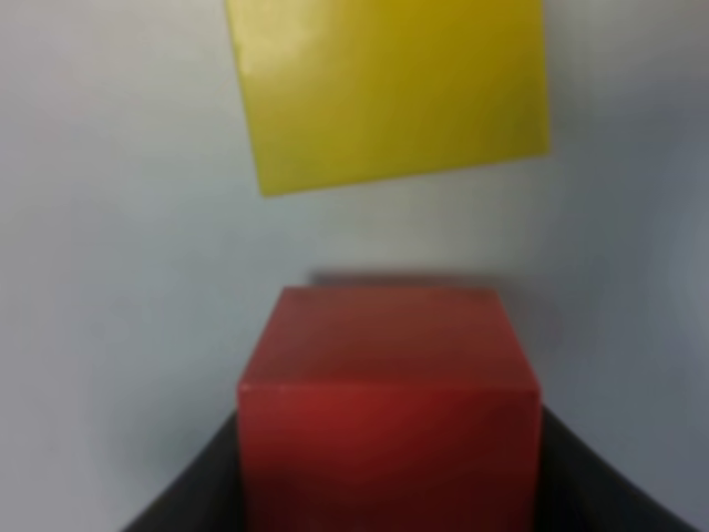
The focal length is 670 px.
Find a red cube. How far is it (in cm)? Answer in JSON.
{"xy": [388, 398], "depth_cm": 10.3}
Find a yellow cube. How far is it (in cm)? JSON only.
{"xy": [388, 89], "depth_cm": 9.7}
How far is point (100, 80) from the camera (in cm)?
12.6
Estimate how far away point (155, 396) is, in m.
0.146
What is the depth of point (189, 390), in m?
0.146
